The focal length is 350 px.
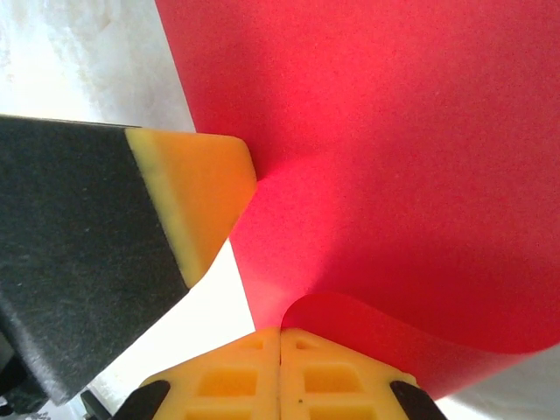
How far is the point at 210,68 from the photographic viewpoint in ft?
0.331

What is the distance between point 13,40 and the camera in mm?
199

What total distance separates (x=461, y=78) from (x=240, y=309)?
0.347 ft

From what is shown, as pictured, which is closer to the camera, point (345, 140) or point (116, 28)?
point (345, 140)

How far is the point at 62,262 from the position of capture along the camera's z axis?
48 millimetres

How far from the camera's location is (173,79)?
0.373 feet

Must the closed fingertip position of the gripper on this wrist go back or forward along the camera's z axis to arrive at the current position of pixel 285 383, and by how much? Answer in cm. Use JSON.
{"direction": "back", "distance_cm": 3.1}

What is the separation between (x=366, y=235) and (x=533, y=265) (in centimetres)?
3.4

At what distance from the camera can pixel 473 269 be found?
0.071 metres

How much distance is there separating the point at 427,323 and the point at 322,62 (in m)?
0.066

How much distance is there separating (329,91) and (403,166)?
0.024 m

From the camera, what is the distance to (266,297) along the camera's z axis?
12.0cm

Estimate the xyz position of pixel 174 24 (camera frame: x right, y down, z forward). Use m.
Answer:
(-0.032, -0.058, 0.105)

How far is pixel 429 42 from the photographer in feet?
0.204

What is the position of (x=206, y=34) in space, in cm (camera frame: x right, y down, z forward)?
(-2.1, -5.1, 9.8)

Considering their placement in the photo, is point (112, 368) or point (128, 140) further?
point (112, 368)

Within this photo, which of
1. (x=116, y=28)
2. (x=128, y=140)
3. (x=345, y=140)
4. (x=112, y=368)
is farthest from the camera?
(x=112, y=368)

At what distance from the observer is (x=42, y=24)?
6.57 inches

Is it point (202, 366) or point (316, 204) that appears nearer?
point (202, 366)

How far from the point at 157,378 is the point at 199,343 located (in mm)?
107

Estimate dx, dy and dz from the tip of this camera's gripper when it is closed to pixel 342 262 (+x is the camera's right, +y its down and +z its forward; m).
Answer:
(0.016, -0.022, -0.001)

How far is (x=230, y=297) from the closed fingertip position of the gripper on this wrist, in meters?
0.046

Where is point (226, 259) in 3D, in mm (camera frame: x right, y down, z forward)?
(-20, 17, 129)

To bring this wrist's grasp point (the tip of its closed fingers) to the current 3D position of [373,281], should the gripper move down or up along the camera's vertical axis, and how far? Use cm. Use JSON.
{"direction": "up", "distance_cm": 1.8}

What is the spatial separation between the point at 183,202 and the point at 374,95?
0.045 metres

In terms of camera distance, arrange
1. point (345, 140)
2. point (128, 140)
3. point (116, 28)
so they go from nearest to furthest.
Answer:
point (128, 140), point (345, 140), point (116, 28)

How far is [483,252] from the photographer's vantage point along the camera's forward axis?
0.069 meters
